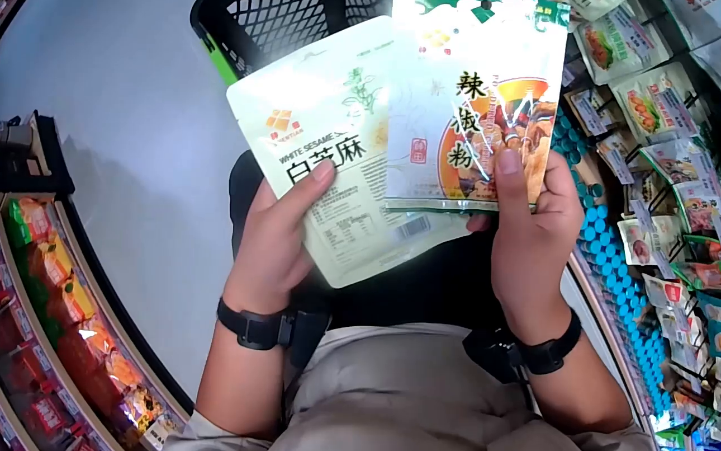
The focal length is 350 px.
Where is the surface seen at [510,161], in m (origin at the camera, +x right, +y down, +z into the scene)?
(0.102, -0.045, 0.219)

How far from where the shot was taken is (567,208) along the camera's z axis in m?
0.217

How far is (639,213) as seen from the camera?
55.3cm

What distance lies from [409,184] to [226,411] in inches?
10.76

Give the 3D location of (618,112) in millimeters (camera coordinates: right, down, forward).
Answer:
(533, -250, 545)

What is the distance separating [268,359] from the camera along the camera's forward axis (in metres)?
0.303

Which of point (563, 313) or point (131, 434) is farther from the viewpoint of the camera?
point (131, 434)

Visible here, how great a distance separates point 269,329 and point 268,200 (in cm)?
11.8

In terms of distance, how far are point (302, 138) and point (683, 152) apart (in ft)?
2.039

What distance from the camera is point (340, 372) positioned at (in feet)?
1.113

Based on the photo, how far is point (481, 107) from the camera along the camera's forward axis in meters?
0.210

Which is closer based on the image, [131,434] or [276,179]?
[276,179]

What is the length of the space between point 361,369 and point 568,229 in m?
0.238

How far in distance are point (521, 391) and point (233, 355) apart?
12.79 inches

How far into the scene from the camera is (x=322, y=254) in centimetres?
28.7

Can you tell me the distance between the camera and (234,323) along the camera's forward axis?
0.956ft

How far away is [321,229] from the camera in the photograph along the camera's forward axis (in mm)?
277

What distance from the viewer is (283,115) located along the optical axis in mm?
243

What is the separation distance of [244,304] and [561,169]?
27.9 centimetres

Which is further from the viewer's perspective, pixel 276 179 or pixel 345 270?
pixel 345 270

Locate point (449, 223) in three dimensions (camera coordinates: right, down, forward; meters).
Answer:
(0.074, -0.002, 0.280)
